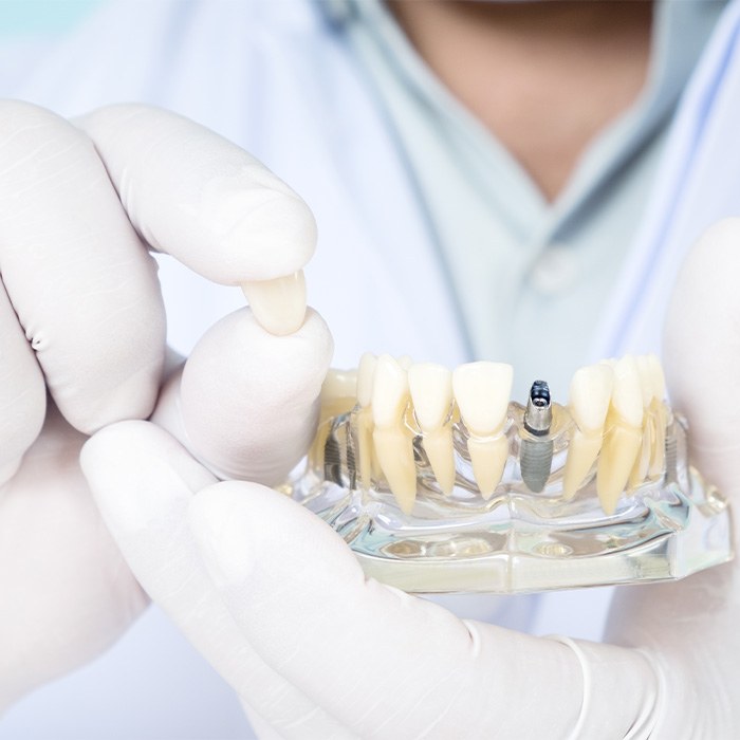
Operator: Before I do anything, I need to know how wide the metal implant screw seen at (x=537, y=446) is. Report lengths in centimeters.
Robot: around 0.5 centimeters
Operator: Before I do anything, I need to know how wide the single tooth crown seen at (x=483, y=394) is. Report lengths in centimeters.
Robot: around 0.9 centimeters
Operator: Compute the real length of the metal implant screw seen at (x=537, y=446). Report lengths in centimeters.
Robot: around 1.8 centimeters
